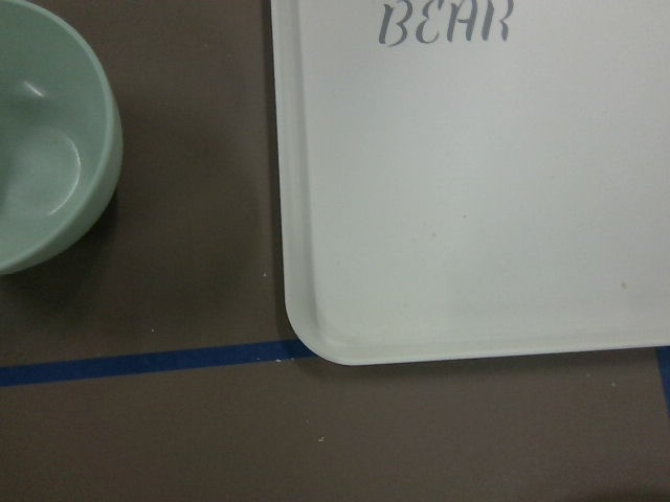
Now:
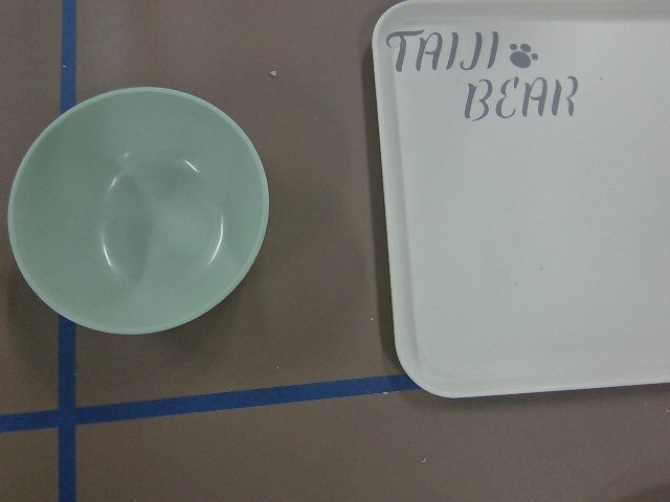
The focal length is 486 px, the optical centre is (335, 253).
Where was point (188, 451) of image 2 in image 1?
[46, 427]
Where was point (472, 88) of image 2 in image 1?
[389, 9]
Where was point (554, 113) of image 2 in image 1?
[484, 38]
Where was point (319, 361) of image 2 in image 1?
[201, 324]
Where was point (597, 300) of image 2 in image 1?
[530, 252]
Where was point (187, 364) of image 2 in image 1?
[48, 328]
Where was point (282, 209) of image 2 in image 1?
[162, 150]
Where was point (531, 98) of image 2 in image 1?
[457, 21]
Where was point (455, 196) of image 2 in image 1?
[366, 133]
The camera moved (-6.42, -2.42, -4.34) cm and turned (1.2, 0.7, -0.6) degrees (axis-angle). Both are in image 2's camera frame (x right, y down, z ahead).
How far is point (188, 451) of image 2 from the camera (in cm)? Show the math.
Match in image 1: (46, 427)
Lens distortion: small
With the camera's turn undone = (46, 427) rotated by (-1.2, -0.7, 0.6) degrees = (34, 437)
Disparity in x = 34 - 188 = -154 px
Pixels from centre = 34 - 335 = -301 px
Depth = (focal length · move right - pixels from centre · move ahead) / disparity = (486 · (-6.42) - (-301) · (-4.34)) / (-154) = (-3120.12 - 1306.34) / (-154) = -4426.46 / (-154) = 28.7 cm
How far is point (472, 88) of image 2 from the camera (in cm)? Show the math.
Match in image 1: (389, 9)
Lens distortion: small
With the camera's turn undone = (389, 9) rotated by (-1.2, -0.7, 0.6) degrees = (385, 22)
Disparity in x = 385 - 472 = -87 px
Pixels from centre = 385 - 335 = 50 px
Depth = (focal length · move right - pixels from centre · move ahead) / disparity = (486 · (-6.42) - 50 · (-4.34)) / (-87) = (-3120.12 - (-217)) / (-87) = -2903.12 / (-87) = 33.4 cm
